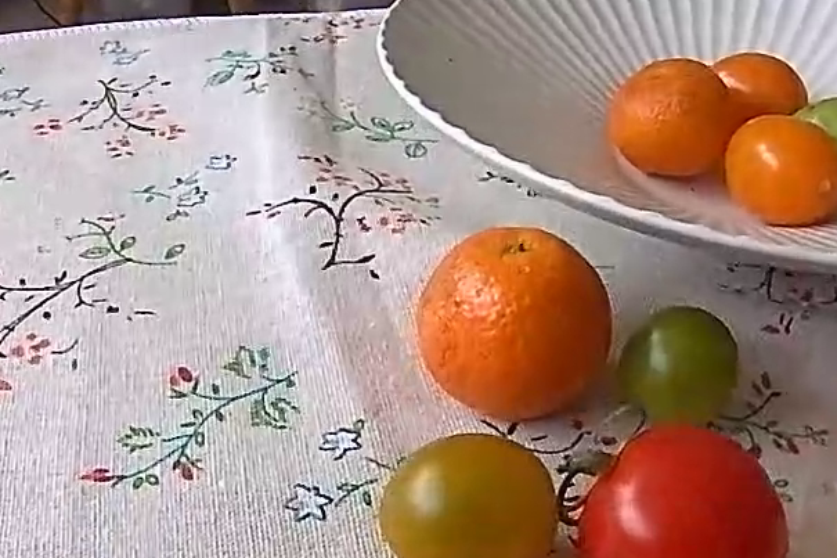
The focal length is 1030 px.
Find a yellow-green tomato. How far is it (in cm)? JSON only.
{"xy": [472, 515], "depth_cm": 17.6}
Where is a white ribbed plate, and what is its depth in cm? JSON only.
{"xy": [511, 53], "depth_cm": 31.0}
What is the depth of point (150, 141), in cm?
30.8
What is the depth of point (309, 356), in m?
0.23
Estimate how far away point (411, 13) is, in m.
0.29
